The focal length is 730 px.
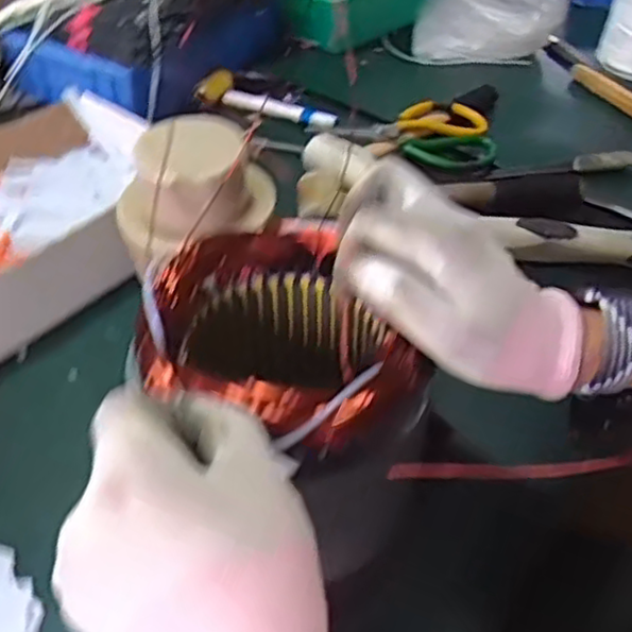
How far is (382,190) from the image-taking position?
0.360 metres

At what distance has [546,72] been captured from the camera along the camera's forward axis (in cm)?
91.0

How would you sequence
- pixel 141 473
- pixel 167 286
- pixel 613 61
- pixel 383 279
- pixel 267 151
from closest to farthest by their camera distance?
pixel 141 473, pixel 383 279, pixel 167 286, pixel 267 151, pixel 613 61

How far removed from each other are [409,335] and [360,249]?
4.7 centimetres

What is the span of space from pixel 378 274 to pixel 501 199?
1.147 feet

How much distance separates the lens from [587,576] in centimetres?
53.2

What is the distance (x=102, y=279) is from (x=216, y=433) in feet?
1.112

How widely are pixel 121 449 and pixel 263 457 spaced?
0.174 feet

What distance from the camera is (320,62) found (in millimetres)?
962

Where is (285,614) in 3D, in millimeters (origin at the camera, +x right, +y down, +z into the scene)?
(-10, 99, 254)

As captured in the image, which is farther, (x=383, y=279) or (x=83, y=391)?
(x=83, y=391)

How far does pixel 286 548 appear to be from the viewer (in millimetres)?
266

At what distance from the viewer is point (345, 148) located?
712 mm

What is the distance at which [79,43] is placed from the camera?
0.774 meters

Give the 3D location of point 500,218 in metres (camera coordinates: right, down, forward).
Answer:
(0.164, -0.087, 0.642)

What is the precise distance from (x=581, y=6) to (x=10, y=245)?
2.905 ft

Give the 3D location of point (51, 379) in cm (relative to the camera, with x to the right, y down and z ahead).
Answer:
(-20.0, 4.8, 57.2)

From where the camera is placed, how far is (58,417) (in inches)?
21.66

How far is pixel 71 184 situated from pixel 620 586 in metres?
0.559

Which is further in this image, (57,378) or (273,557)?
(57,378)

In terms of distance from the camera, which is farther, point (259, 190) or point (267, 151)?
point (267, 151)

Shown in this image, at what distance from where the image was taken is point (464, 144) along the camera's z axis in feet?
2.458

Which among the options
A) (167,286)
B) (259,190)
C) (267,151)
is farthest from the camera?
(267,151)
